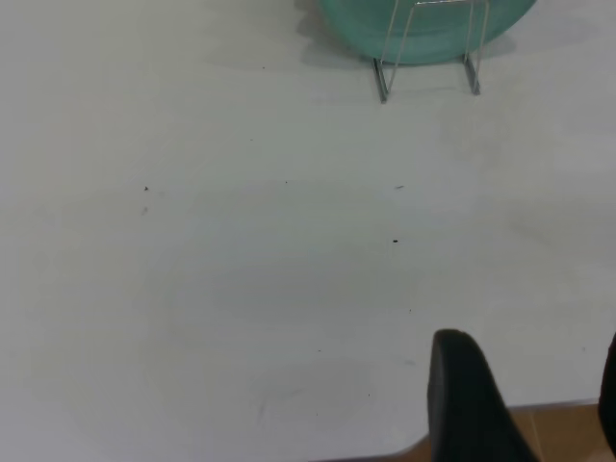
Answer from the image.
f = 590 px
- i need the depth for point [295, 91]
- The camera is 541mm from point [295, 91].
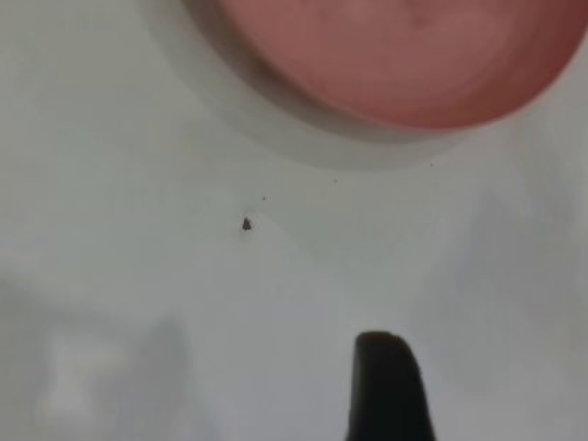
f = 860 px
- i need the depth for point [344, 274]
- The camera is 358mm from point [344, 274].
